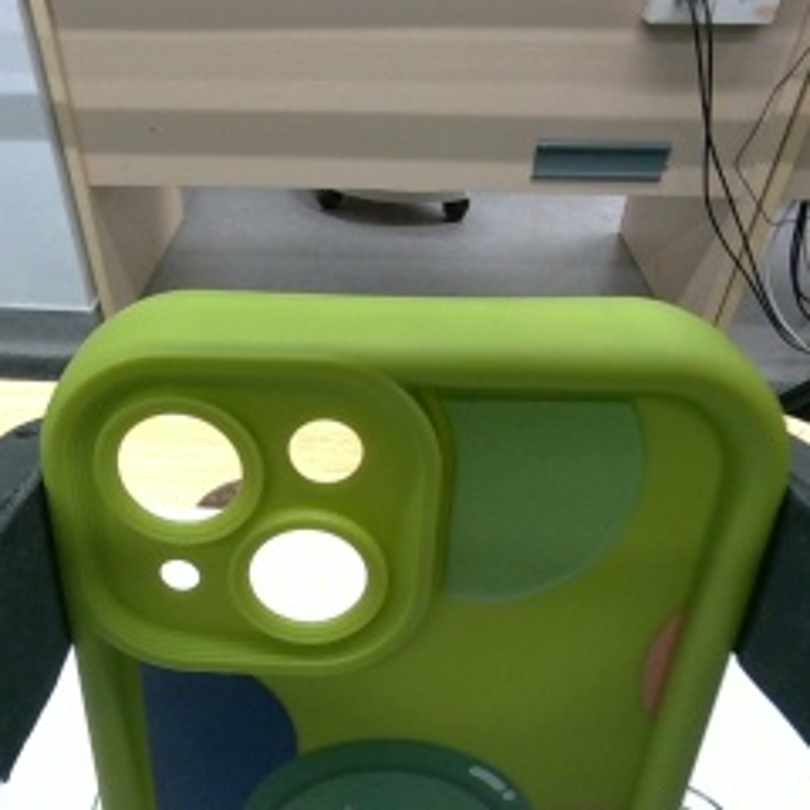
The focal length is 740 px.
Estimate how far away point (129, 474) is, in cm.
28.9
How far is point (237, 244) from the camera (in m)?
1.830
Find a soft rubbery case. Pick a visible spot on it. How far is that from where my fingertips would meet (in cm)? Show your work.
Where the fingertips would meet: pixel (376, 446), depth ≈ 11.2 cm
Soft rubbery case: pixel (531, 521), depth ≈ 7.8 cm
Forward = object depth - fingertip depth = 7.8 - 11.2 = -3.4 cm
Right of the fingertips ≈ 1.4 cm
Down from the fingertips ≈ 0.6 cm
Straight-line distance = √(forward² + right² + down²) = √((-3.4)² + 1.4² + 0.6²) = 3.7 cm
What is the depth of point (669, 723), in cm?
8.6
